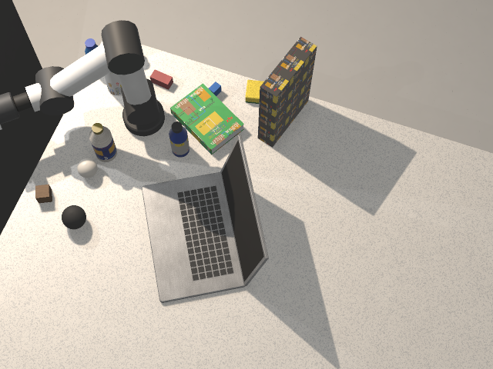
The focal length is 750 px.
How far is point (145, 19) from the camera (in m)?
3.353
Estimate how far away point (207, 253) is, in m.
2.056
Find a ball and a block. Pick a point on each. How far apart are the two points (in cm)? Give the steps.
Ball: at (87, 167), depth ~ 211.3 cm
Block: at (161, 79), depth ~ 225.9 cm
Difference across the image ~ 33.0 cm
Depth difference = 225.9 - 211.3 = 14.6 cm
Straight-line distance = sqrt(difference across the image**2 + depth difference**2) = sqrt(33.0**2 + 14.6**2) = 36.1 cm
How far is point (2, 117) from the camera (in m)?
2.020
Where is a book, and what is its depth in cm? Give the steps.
Pixel: (207, 118)
Edge pixels: (185, 96), (229, 141)
Apparent size = sqrt((229 - 185)**2 + (141 - 96)**2) = 63 px
Real size ~ 19.1 cm
Depth = focal length * real size / apparent size = 750 * 19.1 / 63 = 227.4 cm
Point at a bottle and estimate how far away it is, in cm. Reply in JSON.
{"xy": [179, 140], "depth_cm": 209.5}
